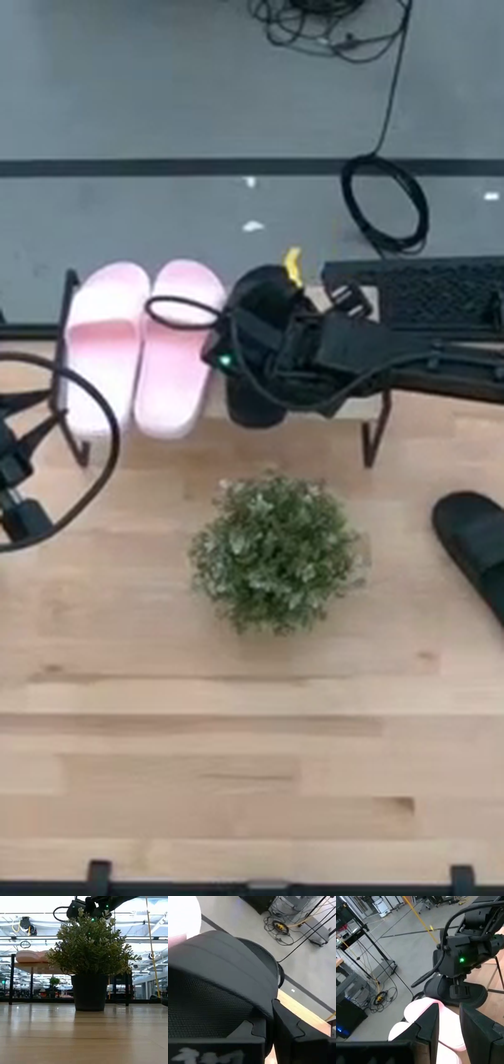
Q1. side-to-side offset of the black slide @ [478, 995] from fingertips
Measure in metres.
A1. 0.104 m right

